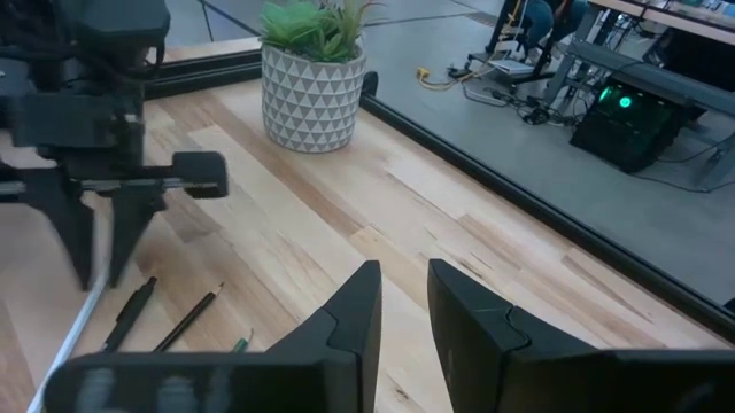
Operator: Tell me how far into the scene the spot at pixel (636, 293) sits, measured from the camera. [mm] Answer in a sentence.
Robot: Along the camera's viewing axis, the spot at pixel (636, 293) is 415 mm out.
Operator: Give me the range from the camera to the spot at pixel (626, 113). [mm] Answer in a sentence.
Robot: The z-distance from the camera to the spot at pixel (626, 113) is 2410 mm.
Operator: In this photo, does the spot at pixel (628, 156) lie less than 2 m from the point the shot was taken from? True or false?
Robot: False.
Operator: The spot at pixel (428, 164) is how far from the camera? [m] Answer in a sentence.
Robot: The distance between the lens and the spot at pixel (428, 164) is 0.543 m.
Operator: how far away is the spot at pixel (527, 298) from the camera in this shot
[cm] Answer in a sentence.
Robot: The spot at pixel (527, 298) sits 38.2 cm from the camera.
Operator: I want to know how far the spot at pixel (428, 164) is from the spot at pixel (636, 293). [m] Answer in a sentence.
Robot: distance from the spot at pixel (428, 164) to the spot at pixel (636, 293) is roughly 0.296 m
